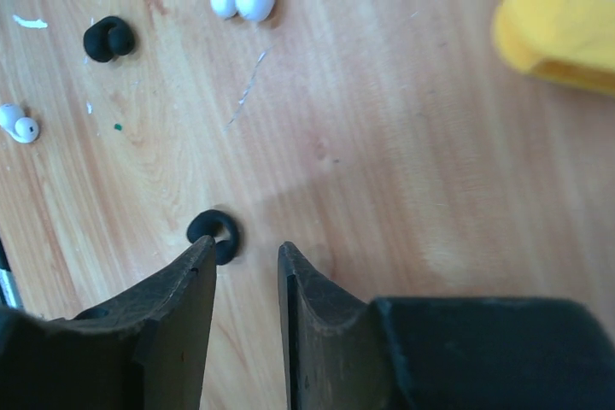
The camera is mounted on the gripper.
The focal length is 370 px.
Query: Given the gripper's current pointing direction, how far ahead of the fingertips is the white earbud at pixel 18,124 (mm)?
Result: roughly 100 mm
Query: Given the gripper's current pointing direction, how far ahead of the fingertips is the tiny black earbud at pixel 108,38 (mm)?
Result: roughly 98 mm
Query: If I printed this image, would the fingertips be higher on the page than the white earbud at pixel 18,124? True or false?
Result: false
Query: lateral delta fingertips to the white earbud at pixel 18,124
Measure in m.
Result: left: 0.145 m
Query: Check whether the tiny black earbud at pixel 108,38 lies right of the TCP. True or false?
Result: false
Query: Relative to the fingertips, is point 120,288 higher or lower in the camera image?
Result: lower
